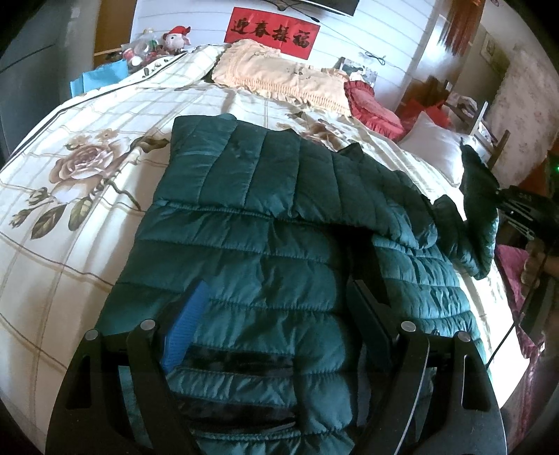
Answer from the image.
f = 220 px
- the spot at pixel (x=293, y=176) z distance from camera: 0.23 metres
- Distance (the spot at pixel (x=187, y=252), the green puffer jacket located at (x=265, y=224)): 0.08 metres
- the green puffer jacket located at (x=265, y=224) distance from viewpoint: 0.21 metres
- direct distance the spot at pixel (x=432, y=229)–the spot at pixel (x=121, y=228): 0.41 metres
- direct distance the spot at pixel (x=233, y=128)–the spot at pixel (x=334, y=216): 0.18 metres
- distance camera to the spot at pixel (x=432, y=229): 0.26 metres
